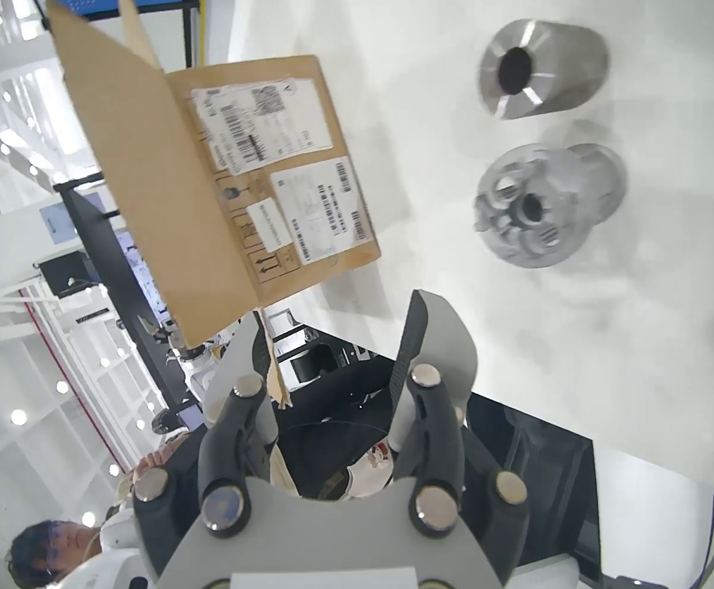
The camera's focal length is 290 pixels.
Query: depth from camera for the spot at (x=558, y=187)
Report lengths in cm.
Result: It's about 12.3cm away.
Query: What's nearer the camera in this picture, the spot at (x=283, y=224) or the cylinder at (x=540, y=68)?
Result: The cylinder at (x=540, y=68) is nearer the lens.
Query: What margin of depth does the spot at (x=149, y=305) have over the spot at (x=404, y=361) in cm?
Result: The spot at (x=149, y=305) is farther by 96.2cm.
Query: Which has more distance from the camera: the spot at (x=286, y=60) or the spot at (x=192, y=515)?
Result: the spot at (x=286, y=60)
Query: The spot at (x=116, y=87) is less than 43cm from camera, true? Write 1 for yes and 0 for no.
Result: 1
